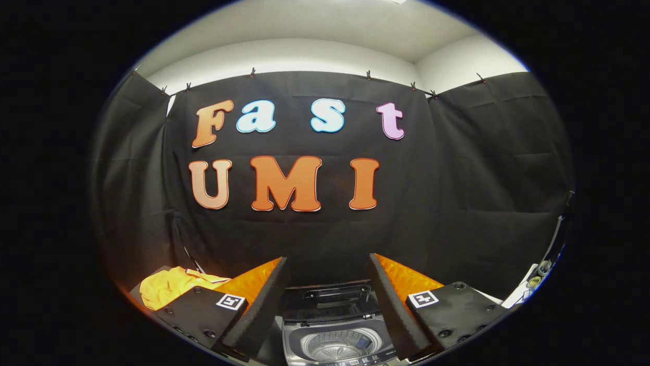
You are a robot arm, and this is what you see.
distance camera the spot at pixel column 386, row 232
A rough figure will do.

The spot at pixel column 386, row 232 sits about 94 cm away.

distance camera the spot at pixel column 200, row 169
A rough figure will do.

The spot at pixel column 200, row 169 sits about 77 cm away.

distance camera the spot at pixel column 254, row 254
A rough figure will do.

The spot at pixel column 254, row 254 sits about 86 cm away.

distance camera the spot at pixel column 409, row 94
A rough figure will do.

The spot at pixel column 409, row 94 sits about 101 cm away.

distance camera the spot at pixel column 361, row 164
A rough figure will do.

The spot at pixel column 361, row 164 sits about 92 cm away.

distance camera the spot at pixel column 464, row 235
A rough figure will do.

The spot at pixel column 464, row 235 sits about 81 cm away.

